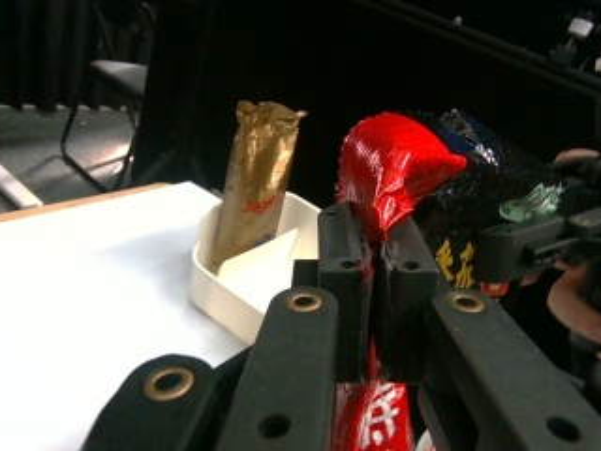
Question: distance from the chair near (x=117, y=79) to pixel (x=534, y=254), in metres? Format: JSON
Answer: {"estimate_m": 1.672}

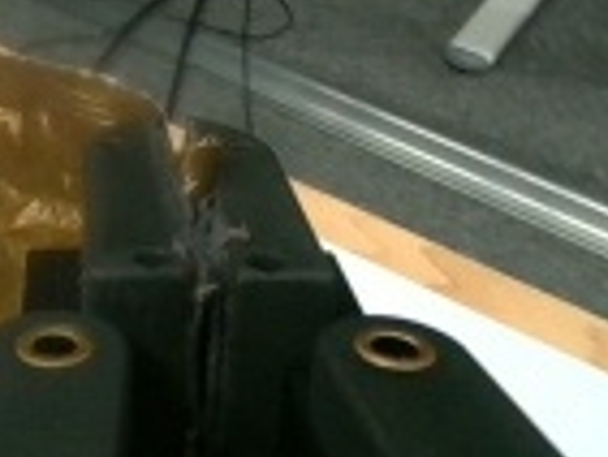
Question: distance from pixel (x=519, y=88) to pixel (x=554, y=191), in metres? Format: JSON
Answer: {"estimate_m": 0.207}

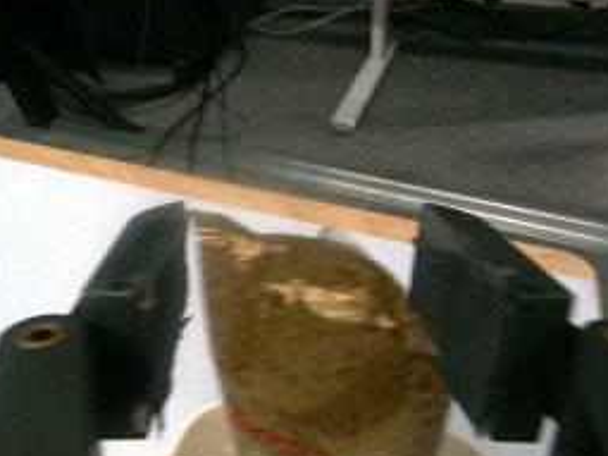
Question: distance from pixel (x=75, y=3) to the tall brown foil pouch near (x=318, y=376), in metres? Format: JSON
Answer: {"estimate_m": 1.467}

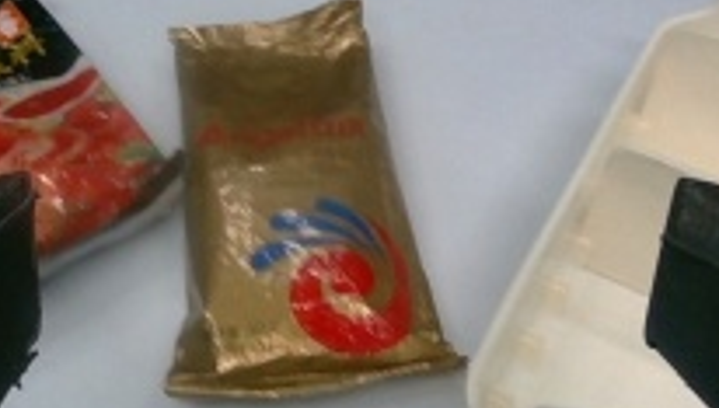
Question: distance from pixel (x=451, y=266) to the gold packet near (x=298, y=217), in metres? Format: JSON
Answer: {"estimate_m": 0.064}

